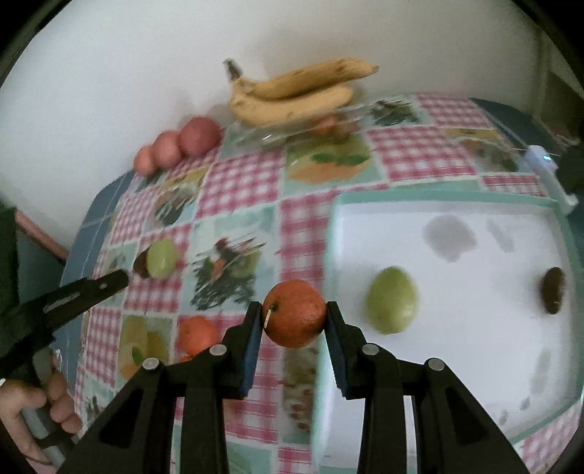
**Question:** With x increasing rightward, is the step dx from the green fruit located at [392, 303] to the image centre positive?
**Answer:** no

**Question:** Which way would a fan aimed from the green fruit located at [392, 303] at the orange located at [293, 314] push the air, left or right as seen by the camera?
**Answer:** left

